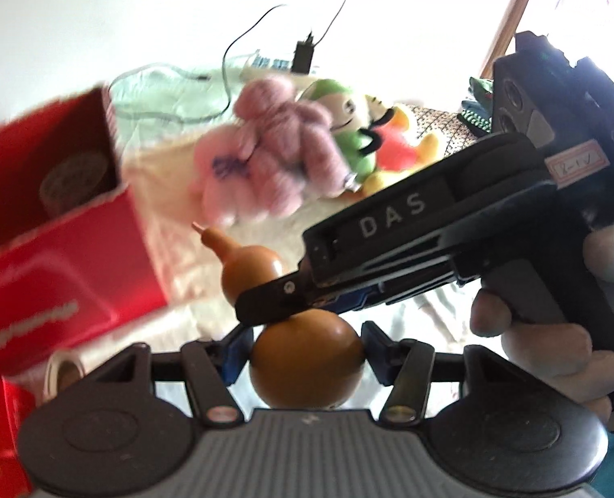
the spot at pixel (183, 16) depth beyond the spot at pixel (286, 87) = 18.5 centimetres.
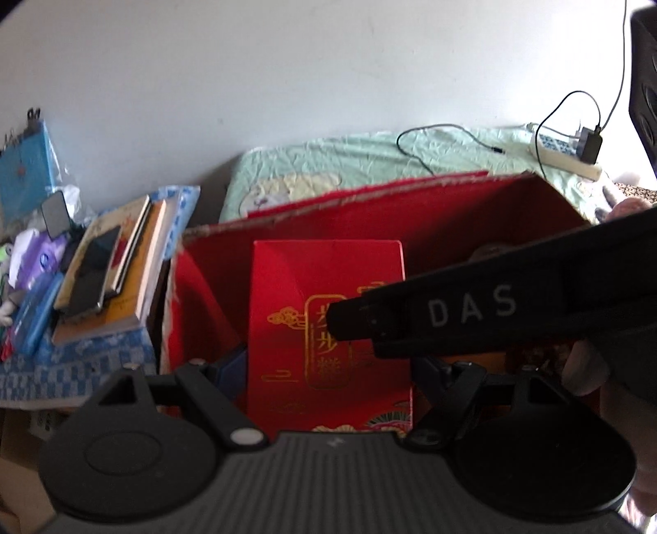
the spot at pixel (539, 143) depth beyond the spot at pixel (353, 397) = 34.0 centimetres.
